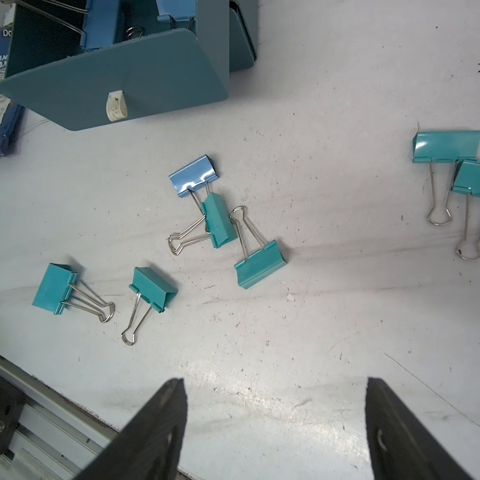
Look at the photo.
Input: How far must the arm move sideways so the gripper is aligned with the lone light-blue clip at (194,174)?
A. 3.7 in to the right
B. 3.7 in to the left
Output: B. 3.7 in to the left
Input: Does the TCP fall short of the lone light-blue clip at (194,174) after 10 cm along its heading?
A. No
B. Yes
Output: B. Yes
